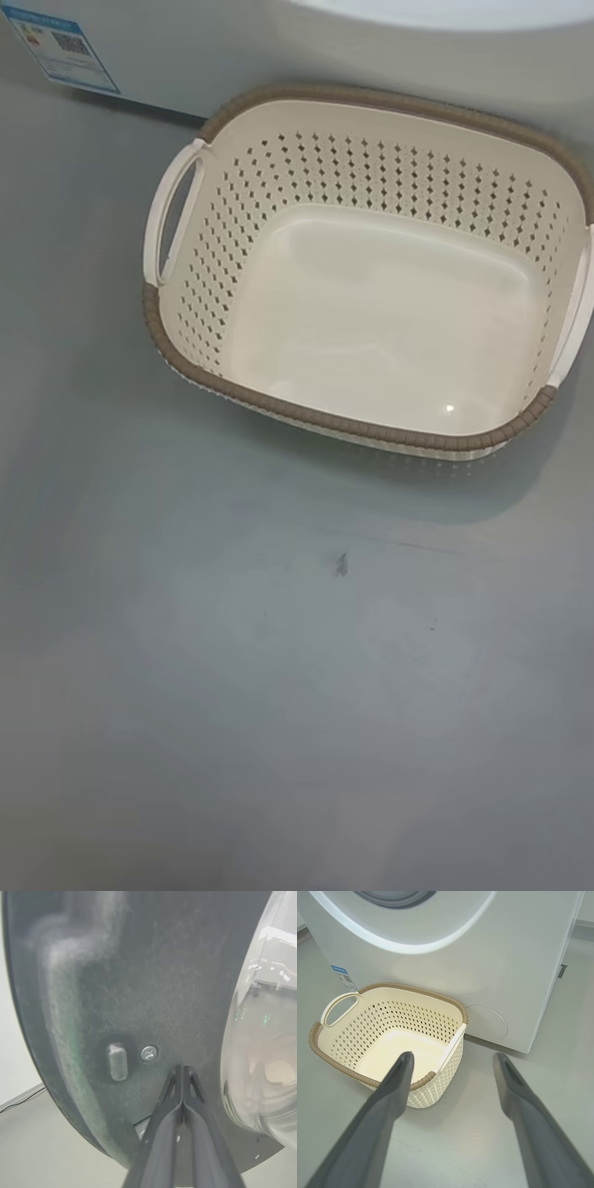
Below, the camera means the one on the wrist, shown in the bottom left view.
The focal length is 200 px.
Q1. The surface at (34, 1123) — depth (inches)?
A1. The surface at (34, 1123) sits about 25.7 in away.

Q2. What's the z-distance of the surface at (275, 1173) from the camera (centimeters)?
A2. It's 40.1 cm away.

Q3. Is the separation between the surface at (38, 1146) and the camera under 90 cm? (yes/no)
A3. yes

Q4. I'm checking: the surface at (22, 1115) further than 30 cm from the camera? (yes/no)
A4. yes

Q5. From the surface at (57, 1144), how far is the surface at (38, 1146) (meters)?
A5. approx 0.054 m

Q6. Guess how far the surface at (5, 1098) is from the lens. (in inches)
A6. 27.5 in.

